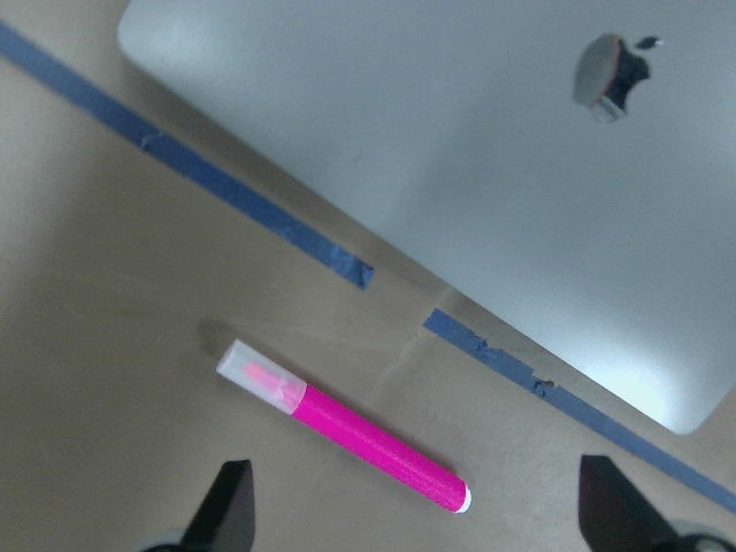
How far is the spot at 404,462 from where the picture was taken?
around 25.6 cm
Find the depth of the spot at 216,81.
around 21.0 cm
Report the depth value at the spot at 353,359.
around 25.5 cm
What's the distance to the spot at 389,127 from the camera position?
around 22.2 cm
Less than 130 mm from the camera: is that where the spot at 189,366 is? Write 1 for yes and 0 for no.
0
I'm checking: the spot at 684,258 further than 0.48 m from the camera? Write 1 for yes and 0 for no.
0
